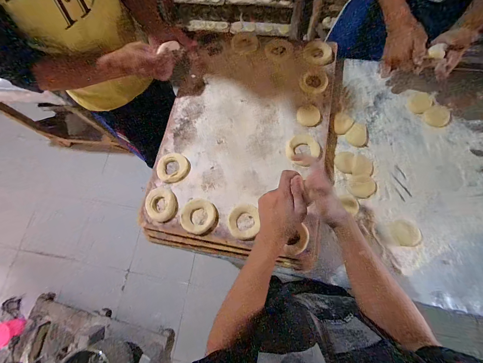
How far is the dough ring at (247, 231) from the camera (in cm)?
52.9
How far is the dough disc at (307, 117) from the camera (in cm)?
59.5
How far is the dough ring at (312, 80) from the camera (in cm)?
61.9
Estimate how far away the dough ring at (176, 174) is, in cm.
58.1
